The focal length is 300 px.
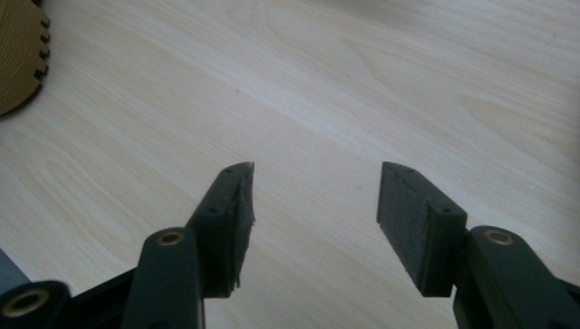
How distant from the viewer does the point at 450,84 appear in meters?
0.186

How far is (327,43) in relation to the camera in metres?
0.211

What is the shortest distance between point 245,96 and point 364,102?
0.082 metres

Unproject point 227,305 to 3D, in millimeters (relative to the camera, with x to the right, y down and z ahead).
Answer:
(-36, 83, 175)

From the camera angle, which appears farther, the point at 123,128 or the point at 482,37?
the point at 123,128

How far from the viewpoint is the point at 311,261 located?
17.3 centimetres

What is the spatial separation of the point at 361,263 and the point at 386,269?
0.044 ft

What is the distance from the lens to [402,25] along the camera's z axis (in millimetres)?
204

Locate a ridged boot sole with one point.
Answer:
[19, 56]

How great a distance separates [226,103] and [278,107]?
39 mm

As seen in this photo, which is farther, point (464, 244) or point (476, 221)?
point (476, 221)

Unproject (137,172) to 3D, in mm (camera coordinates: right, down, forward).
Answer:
(-108, 5, 211)

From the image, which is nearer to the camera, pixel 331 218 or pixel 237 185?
pixel 237 185

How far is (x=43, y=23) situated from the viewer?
0.266 metres

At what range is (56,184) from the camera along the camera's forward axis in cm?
22.2

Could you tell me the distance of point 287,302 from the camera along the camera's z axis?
169mm

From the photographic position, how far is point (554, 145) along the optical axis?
0.165 m

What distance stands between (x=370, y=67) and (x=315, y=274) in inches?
5.39
